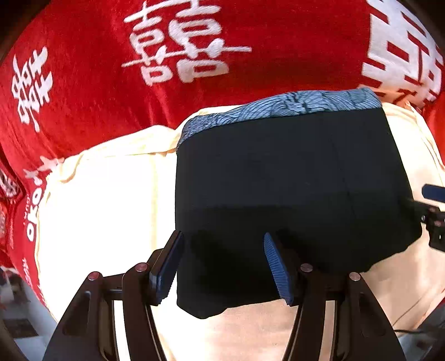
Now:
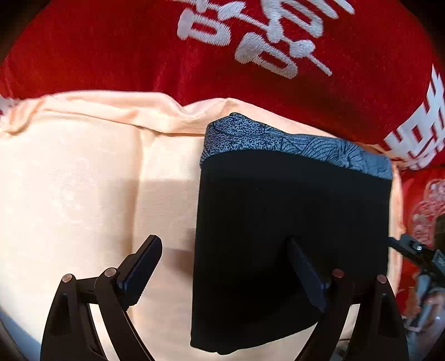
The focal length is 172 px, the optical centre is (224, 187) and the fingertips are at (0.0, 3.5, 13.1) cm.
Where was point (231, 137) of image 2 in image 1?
[185, 132]
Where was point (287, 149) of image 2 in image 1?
[222, 121]
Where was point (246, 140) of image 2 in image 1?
[192, 129]
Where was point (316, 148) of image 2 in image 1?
[253, 110]
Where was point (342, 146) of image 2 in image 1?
[289, 97]
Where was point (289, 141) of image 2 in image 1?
[224, 115]
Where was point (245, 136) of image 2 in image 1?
[192, 127]
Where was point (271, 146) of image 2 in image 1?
[208, 125]
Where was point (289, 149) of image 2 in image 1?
[224, 121]
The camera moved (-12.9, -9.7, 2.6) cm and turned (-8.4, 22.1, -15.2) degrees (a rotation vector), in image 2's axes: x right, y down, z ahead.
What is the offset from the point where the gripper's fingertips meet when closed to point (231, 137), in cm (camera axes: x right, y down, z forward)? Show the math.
Same point in image 1: (185, 132)
Lens distortion: small
Without the rotation = (185, 132) rotated by (8.4, -22.1, 15.2) degrees = (124, 69)
Parallax in x = 124 − 231 = -107 px
Pixels from centre = 124 − 224 = -100 px
Depth = (focal length × move right − pixels from centre × move ahead) / parallax = (172 × (-12.9) − (-100) × 2.6) / (-107) = (-2218.8 − (-260)) / (-107) = -1958.8 / (-107) = 18.3 cm
Right of the camera ≈ 0.9 cm
Down from the camera ≈ -5.5 cm
From the fingertips = (right, down, depth) − fingertips = (0.9, -5.5, 18.3) − (0.0, 3.5, 13.1) = (0.9, -9.0, 5.2) cm
If I closed now, would that point be between the fingertips? no
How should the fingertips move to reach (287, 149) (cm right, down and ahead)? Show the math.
Same point in image 1: (222, 121)
Lens distortion: small
Without the rotation = (222, 121) rotated by (8.4, -22.1, 15.2) degrees = (174, 77)
Parallax in x = 174 − 287 = -113 px
Pixels from centre = 174 − 224 = -50 px
Depth = (focal length × move right − pixels from centre × move ahead) / parallax = (172 × (-12.9) − (-50) × 2.6) / (-113) = (-2218.8 − (-130)) / (-113) = -2088.8 / (-113) = 18.5 cm
Right of the camera ≈ 7.3 cm
Down from the camera ≈ -4.5 cm
From the fingertips = (right, down, depth) − fingertips = (7.3, -4.5, 18.5) − (0.0, 3.5, 13.1) = (7.3, -8.0, 5.4) cm
If I closed now, would that point be between the fingertips? no
